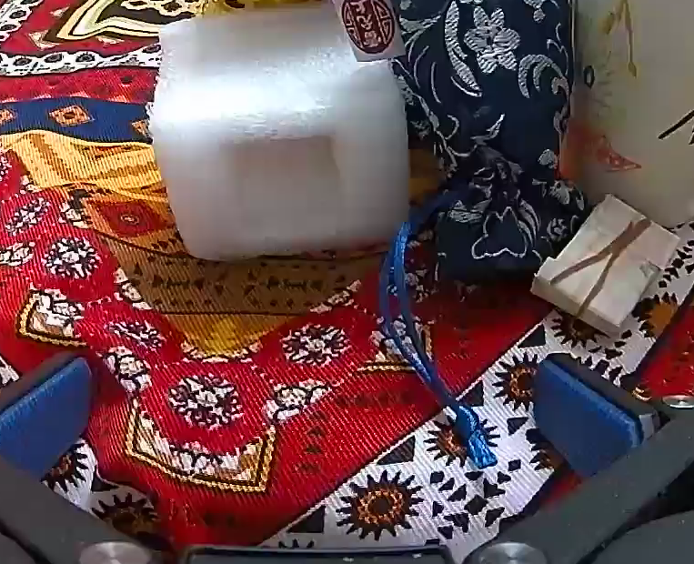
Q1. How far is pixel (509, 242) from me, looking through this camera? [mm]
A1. It's 170 mm away.

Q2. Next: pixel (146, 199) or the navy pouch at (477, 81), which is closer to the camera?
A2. the navy pouch at (477, 81)

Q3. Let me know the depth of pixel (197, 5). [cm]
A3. The camera is 29.7 cm from pixel (197, 5).

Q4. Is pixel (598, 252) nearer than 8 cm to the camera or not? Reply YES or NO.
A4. NO

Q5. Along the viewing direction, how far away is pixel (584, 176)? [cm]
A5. That's 20.3 cm.

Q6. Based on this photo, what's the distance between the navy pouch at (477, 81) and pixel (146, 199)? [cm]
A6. The distance is about 10.3 cm.

